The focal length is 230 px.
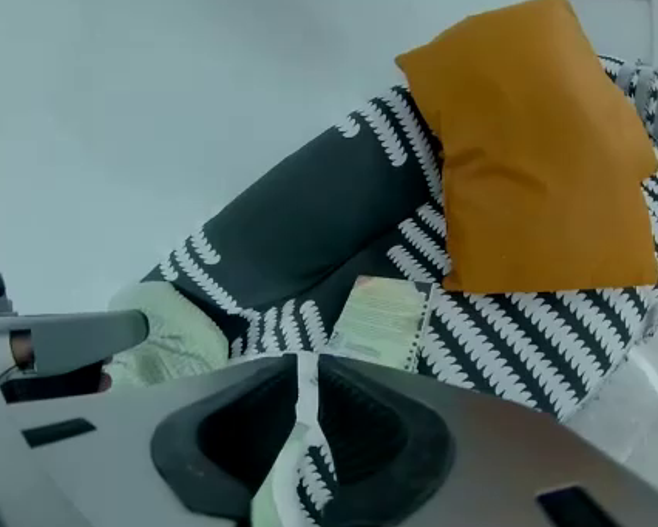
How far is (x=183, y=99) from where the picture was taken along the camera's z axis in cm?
37.6

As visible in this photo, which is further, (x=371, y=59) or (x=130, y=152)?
(x=371, y=59)

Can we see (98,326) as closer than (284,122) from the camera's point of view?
Yes

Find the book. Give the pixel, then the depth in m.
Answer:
(383, 320), 0.444 m

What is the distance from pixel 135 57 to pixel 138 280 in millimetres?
599

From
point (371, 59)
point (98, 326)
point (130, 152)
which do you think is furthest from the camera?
point (371, 59)

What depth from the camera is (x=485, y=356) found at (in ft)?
1.18

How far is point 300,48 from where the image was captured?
1.283ft

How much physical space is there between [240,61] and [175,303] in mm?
607

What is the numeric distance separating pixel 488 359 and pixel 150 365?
649 millimetres

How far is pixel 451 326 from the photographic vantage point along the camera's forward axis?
1.363ft

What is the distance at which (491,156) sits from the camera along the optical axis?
1.001ft

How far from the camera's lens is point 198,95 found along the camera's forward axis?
0.38 metres

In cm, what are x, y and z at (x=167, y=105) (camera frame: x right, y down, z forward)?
(-35.1, -34.2, 37.1)

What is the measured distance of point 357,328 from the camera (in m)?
0.46

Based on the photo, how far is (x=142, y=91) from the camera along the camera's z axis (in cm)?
33.0

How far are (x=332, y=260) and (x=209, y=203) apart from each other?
360 millimetres

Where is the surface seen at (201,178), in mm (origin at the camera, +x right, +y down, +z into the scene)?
(-310, -205, 494)
